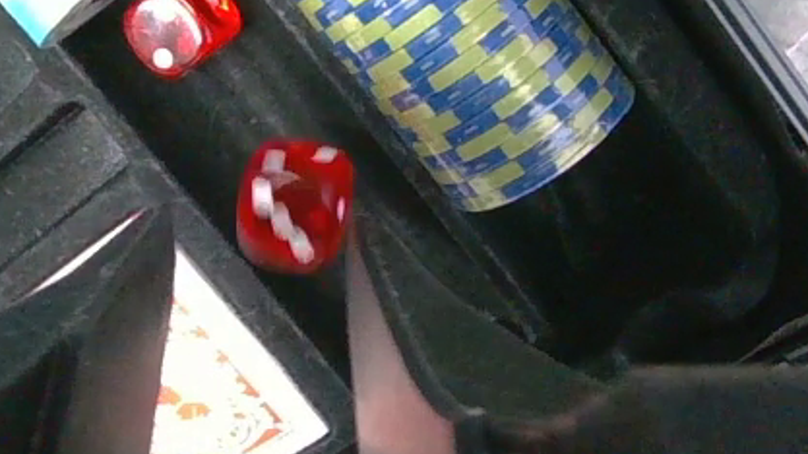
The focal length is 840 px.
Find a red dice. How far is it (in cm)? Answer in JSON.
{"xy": [295, 198], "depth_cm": 14.6}
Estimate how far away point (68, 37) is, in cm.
17.7
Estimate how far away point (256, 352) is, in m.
0.18
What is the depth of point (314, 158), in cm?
15.2
